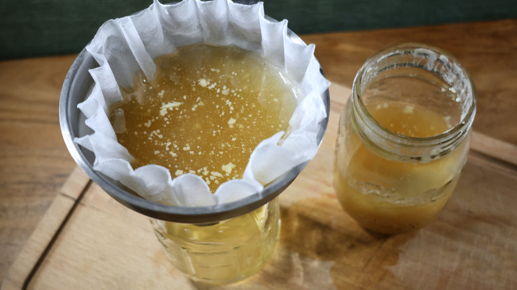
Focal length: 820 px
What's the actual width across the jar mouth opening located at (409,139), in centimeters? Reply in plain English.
The jar mouth opening located at (409,139) is roughly 6.9 cm across.

